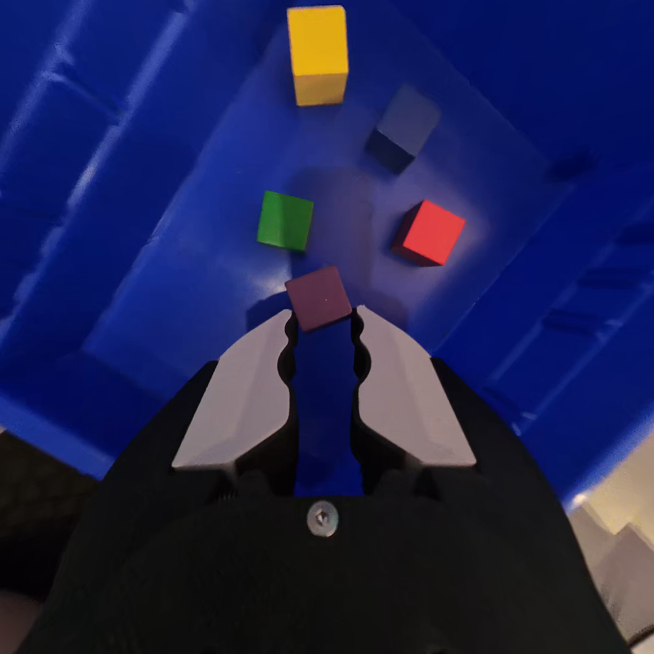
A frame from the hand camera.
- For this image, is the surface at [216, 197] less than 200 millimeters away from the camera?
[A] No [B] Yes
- [B]
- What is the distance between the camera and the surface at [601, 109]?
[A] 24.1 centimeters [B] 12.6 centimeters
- [B]
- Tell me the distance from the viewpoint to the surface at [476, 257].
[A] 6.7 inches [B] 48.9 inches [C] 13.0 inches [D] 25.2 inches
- [A]
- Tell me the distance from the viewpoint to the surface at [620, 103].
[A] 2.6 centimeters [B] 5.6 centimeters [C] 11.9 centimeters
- [C]
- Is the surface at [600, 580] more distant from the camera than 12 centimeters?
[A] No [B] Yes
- [B]
